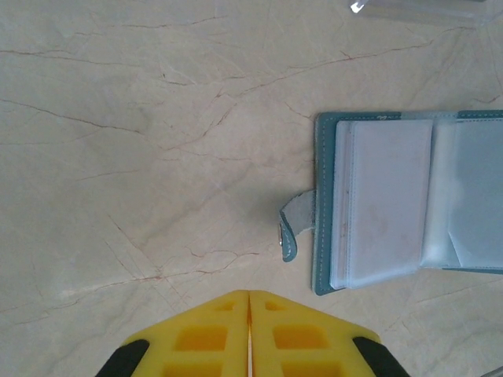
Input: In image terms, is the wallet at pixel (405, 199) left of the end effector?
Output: Nope.
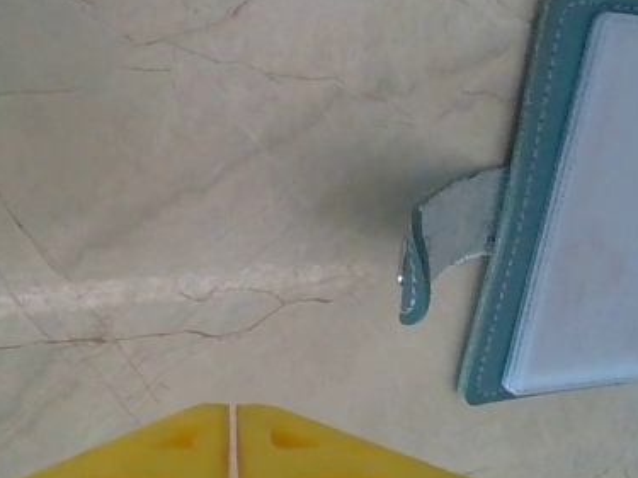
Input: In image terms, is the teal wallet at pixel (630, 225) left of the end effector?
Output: Nope.
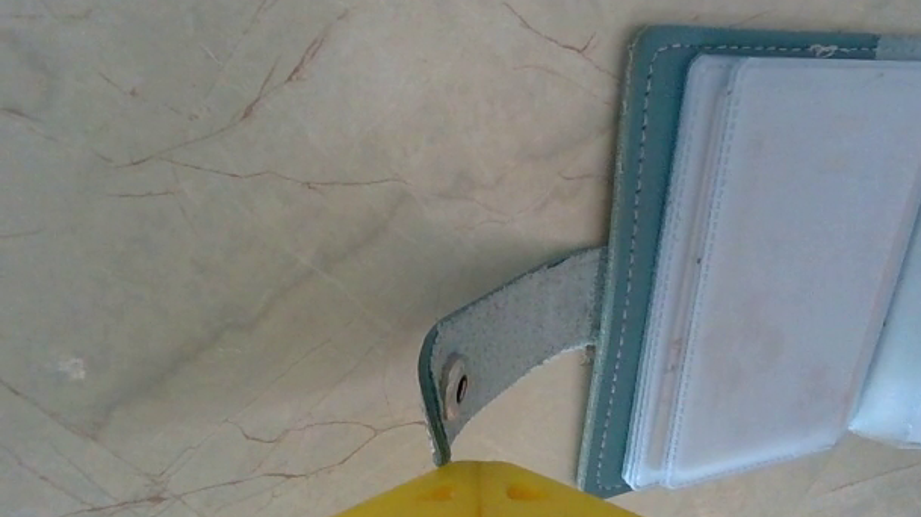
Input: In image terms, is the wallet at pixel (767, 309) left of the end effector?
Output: Nope.
